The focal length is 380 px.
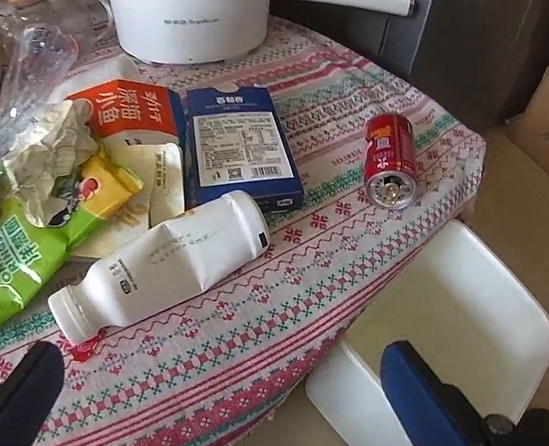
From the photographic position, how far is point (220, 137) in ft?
0.959

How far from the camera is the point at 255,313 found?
23.1 cm

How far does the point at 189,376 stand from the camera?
0.199 metres

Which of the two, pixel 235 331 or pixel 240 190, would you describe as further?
pixel 240 190

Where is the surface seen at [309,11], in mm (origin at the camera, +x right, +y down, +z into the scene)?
(80, -413, 660)

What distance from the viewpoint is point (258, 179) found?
26.7cm

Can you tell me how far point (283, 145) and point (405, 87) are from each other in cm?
23.3

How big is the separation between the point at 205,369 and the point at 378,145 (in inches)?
8.69

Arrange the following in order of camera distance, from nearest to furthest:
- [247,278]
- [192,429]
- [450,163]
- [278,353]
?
[192,429] → [278,353] → [247,278] → [450,163]

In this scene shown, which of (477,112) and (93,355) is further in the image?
(477,112)

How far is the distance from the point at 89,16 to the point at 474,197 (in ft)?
1.604

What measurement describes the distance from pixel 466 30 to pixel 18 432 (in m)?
0.581

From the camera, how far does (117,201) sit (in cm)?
20.4

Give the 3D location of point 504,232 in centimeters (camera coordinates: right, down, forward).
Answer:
(52.6, 1.5, 74.6)

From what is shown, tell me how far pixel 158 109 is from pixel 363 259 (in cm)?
18.6

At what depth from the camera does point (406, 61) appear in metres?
0.524

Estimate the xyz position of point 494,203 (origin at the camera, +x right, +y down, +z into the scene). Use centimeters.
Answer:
(53.0, -5.1, 79.9)

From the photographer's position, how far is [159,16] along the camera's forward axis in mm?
318

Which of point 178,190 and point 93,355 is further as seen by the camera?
point 178,190

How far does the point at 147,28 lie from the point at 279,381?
33.7 centimetres

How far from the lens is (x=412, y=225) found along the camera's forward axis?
0.289 meters

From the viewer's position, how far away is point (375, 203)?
29.7 centimetres

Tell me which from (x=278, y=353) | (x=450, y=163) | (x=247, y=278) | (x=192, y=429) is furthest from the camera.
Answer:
(x=450, y=163)
